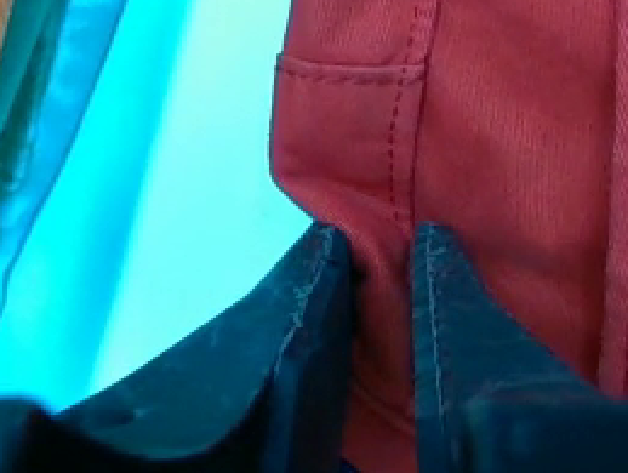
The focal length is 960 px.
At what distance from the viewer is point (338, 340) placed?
122mm

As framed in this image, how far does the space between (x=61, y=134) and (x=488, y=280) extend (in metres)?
0.079

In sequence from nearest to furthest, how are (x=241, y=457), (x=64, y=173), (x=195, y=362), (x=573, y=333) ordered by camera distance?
(x=241, y=457) → (x=195, y=362) → (x=573, y=333) → (x=64, y=173)

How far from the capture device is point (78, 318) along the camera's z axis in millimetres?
185

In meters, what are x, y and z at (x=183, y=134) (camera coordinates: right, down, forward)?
(-0.022, -0.018, 0.165)

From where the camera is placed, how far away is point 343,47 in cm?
14.8

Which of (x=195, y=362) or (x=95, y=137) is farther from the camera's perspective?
(x=95, y=137)

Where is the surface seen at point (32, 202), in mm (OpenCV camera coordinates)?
(-50, -6, 177)

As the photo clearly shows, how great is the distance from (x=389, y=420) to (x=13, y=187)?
78mm

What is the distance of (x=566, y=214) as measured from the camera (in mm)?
140

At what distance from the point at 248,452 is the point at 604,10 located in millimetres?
94

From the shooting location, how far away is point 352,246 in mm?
143

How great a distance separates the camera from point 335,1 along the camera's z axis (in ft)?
0.481

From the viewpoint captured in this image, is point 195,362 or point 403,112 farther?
point 403,112

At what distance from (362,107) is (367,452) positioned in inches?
2.18

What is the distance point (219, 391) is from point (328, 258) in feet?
0.139

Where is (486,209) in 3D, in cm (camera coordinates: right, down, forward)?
(2.6, -0.4, 14.5)

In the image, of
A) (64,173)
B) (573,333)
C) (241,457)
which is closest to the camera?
(241,457)

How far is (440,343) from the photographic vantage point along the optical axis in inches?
3.75

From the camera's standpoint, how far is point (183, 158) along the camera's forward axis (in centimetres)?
16.6

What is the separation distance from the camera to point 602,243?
0.140m

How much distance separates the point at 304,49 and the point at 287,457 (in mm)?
83
